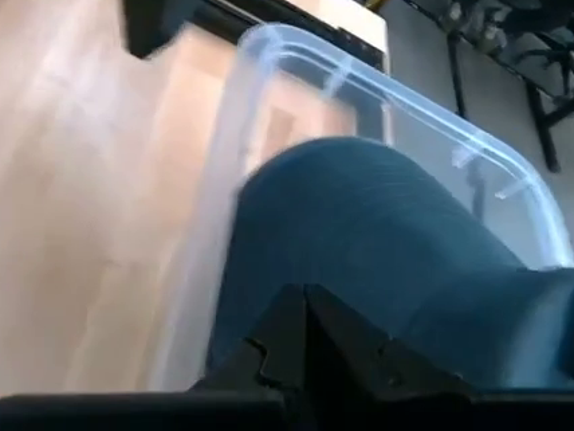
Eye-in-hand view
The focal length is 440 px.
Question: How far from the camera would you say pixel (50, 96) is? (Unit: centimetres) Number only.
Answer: 28.4

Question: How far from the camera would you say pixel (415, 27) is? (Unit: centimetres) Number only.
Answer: 257.5

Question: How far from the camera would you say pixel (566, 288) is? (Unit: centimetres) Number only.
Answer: 13.5

